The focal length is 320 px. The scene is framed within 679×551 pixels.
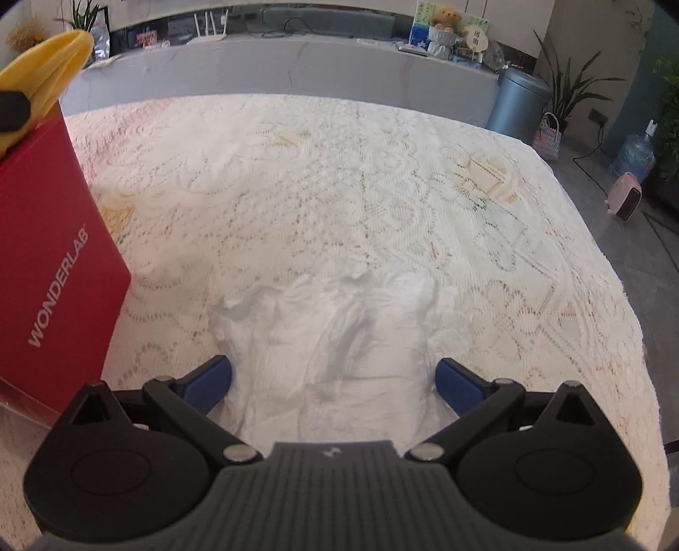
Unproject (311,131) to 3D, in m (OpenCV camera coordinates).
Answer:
(-0.023, -0.160, 0.305)

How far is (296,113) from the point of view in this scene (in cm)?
33.4

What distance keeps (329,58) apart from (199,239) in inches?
55.90

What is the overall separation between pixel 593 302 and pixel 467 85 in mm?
1460

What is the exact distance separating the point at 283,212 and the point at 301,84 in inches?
56.10

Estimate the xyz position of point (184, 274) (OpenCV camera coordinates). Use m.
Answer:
(-0.094, -0.007, 0.184)

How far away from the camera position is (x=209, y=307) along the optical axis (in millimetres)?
172

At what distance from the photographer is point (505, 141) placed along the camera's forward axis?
1.195ft

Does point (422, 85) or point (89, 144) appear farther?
point (422, 85)

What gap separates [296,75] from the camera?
127.3 centimetres

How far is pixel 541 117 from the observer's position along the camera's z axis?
108.4 centimetres

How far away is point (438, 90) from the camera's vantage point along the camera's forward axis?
1259mm

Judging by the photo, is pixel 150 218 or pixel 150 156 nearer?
pixel 150 218

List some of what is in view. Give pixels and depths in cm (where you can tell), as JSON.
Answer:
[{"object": "lace tablecloth", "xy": [339, 178]}, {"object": "white cloth", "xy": [335, 338], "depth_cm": 16.2}]

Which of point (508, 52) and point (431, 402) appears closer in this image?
point (431, 402)

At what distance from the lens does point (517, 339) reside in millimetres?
178

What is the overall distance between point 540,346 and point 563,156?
191.0 cm

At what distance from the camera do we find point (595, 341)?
0.596 feet
